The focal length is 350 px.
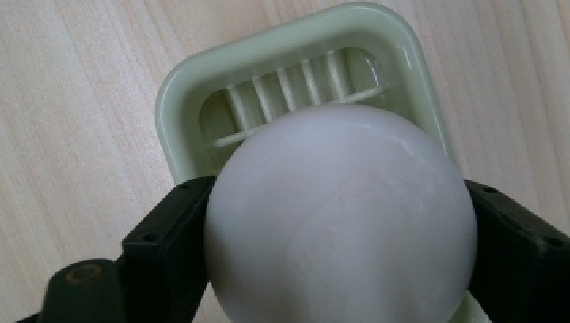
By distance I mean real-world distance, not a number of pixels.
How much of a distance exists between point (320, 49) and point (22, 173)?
0.128m

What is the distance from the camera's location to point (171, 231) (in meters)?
0.070

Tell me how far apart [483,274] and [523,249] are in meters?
0.016

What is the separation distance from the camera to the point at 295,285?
71 millimetres

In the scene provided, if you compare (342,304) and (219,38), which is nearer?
(342,304)

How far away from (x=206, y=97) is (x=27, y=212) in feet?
0.313

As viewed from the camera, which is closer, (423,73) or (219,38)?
(423,73)

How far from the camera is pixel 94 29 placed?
13.7 centimetres

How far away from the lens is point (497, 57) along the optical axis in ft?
0.443

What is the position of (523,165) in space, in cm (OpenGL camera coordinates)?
(9.9, -0.2, -13.8)

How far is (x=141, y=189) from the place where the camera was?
14.2 centimetres

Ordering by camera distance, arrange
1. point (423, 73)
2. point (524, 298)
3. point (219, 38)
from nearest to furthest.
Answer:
point (524, 298) < point (423, 73) < point (219, 38)

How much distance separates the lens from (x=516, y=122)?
0.449 feet

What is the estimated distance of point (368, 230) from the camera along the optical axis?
0.069m

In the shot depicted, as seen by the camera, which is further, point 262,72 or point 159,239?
point 262,72

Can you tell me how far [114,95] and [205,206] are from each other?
0.266 feet

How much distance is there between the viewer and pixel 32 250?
144mm

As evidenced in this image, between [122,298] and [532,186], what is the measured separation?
0.507ft

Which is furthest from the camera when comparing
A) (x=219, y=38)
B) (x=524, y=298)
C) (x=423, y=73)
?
(x=219, y=38)

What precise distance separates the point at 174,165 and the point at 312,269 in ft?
0.188

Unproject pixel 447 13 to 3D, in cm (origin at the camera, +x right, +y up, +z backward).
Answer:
(6.4, 5.8, -13.4)

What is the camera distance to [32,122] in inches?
5.52

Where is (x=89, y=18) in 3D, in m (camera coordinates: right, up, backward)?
(-0.075, 0.055, -0.137)
